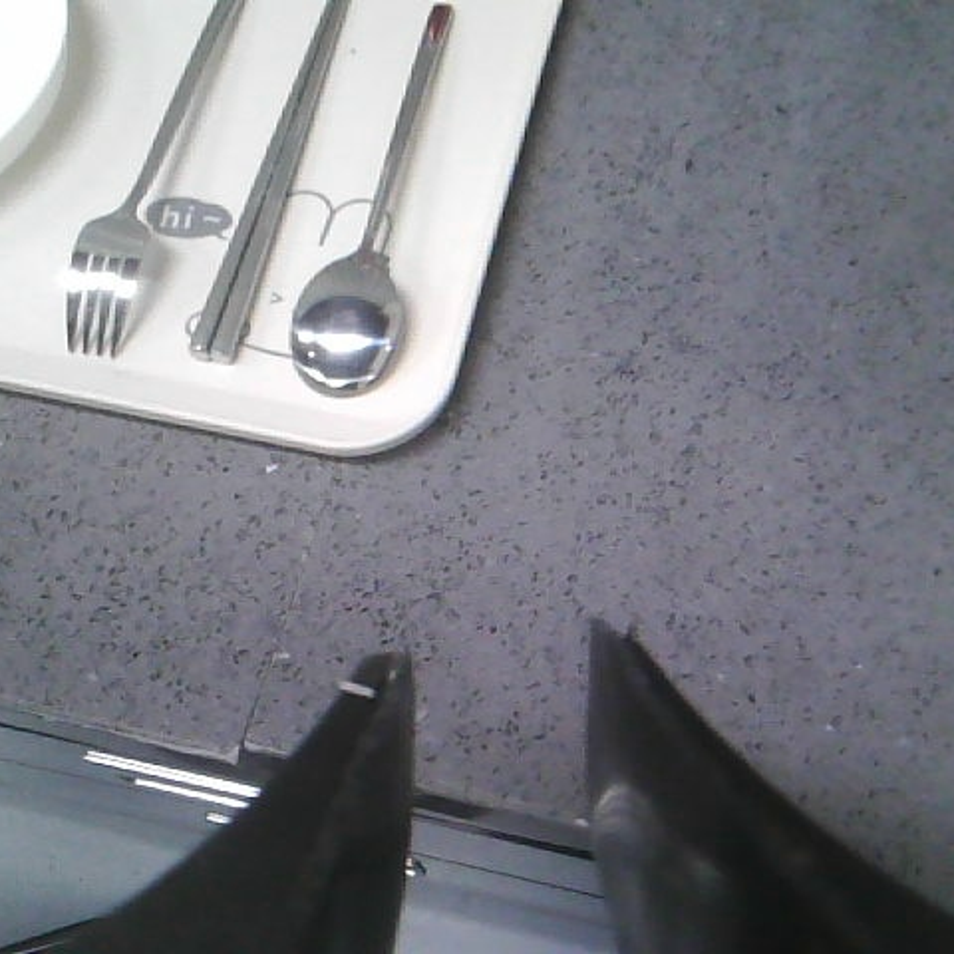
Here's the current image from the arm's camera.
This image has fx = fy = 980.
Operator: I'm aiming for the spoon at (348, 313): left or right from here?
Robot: The answer is left.
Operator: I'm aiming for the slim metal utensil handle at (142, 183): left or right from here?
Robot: The answer is left.
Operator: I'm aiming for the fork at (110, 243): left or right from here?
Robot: The answer is left.
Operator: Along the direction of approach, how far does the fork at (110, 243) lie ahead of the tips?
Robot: About 9 in.
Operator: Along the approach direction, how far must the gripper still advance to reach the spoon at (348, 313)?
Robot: It's 9 in.
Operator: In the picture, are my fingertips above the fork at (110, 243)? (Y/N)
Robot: N.
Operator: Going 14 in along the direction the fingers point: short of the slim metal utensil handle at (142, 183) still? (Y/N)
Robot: N.
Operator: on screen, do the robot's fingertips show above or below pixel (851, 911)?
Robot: In the photo, the robot's fingertips are above pixel (851, 911).
